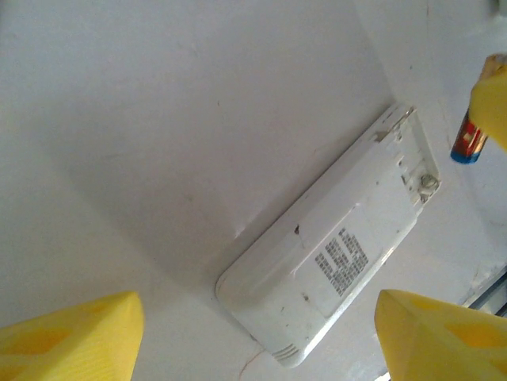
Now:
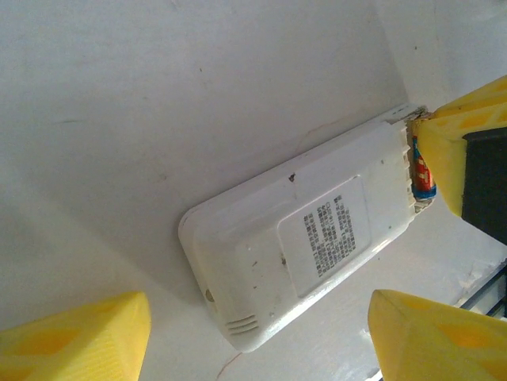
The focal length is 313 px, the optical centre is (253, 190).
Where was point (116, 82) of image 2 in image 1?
[149, 120]
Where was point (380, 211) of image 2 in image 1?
[384, 220]
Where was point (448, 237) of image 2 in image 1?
[453, 240]
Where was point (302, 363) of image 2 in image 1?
[318, 363]
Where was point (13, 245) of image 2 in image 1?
[69, 264]
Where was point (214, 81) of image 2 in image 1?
[230, 113]
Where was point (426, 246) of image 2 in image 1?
[431, 249]
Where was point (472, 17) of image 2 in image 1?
[464, 33]
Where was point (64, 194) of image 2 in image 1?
[108, 218]
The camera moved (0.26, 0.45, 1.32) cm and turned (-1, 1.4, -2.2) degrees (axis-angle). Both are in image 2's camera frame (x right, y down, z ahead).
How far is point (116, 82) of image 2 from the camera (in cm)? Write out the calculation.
In image 1: (149, 120)
Lens distortion: small
Without the rotation = (149, 120) rotated by (1, -1.4, 2.2) degrees = (143, 109)
Shift in x = 143 - 116 = 27 px
Pixels from centre = 143 - 253 = -110 px
Depth = (focal length * move right - pixels from centre * move ahead) / shift = (313 * 0.26 - (-110) * 1.32) / 27 = (81.38 - (-145.2)) / 27 = 226.58 / 27 = 8.4 cm
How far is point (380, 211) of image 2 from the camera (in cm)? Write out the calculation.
In image 1: (384, 220)
Lens distortion: small
Without the rotation = (384, 220) rotated by (1, -1.4, 2.2) degrees = (374, 219)
Shift in y = 219 - 211 = 8 px, too small to triangulate
Depth ~ 12.5 cm
